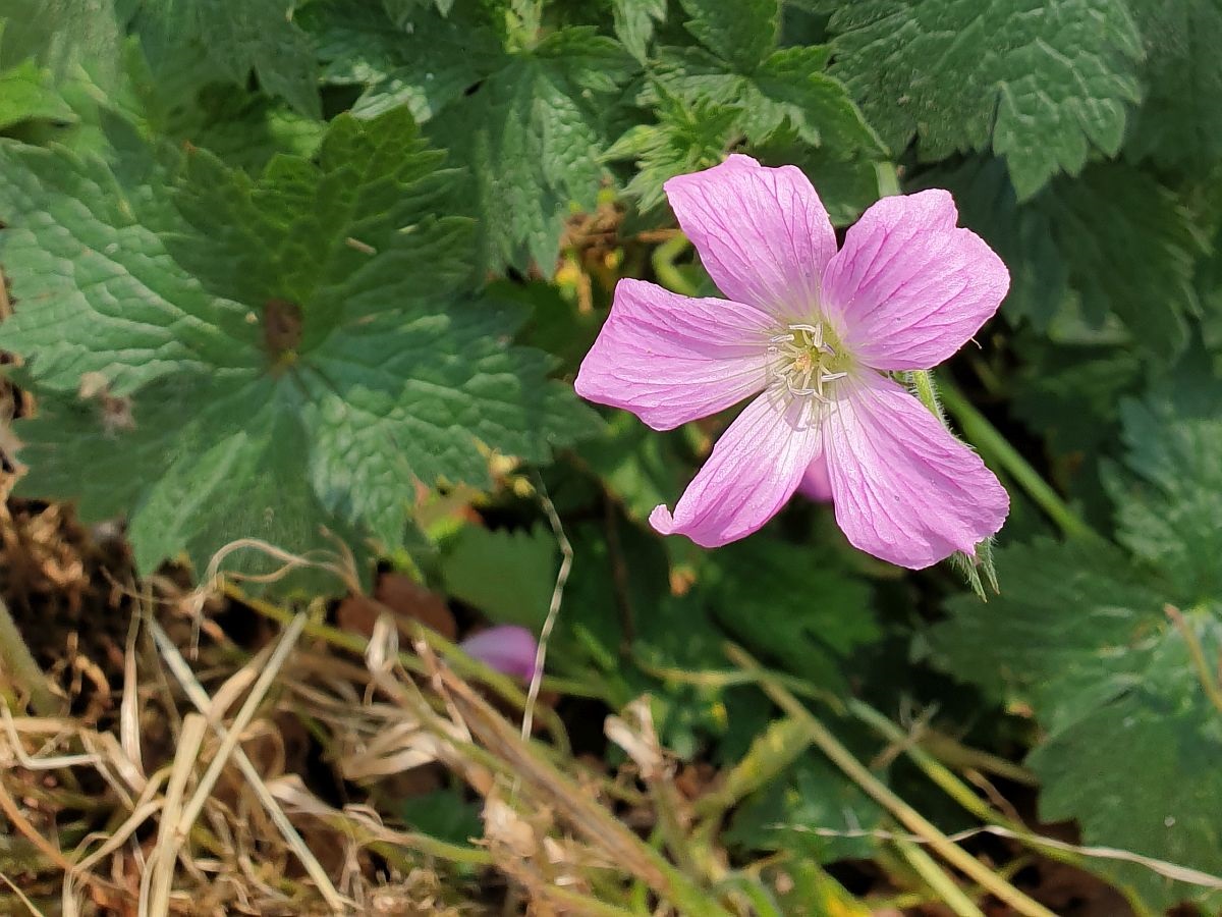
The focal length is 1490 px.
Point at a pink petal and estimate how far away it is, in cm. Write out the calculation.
Pixel: (905, 477)
Edge pixels: (835, 401), (971, 550)
Apparent size = sqrt((971 - 835)**2 + (550 - 401)**2) = 202 px
Actual size ~ 1.7 cm
Distance from the camera = focal length * actual size / apparent size = 1490 * 1.7 / 202 = 12.5 cm
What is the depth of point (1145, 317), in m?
0.170
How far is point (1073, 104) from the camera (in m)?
0.146
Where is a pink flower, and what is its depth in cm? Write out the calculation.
Pixel: (811, 361)
Edge pixels: (667, 184), (986, 537)
Apparent size = sqrt((986 - 667)**2 + (537 - 184)**2) = 476 px
Actual size ~ 4.1 cm
Distance from the camera = focal length * actual size / apparent size = 1490 * 4.1 / 476 = 12.8 cm
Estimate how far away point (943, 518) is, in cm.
12.2
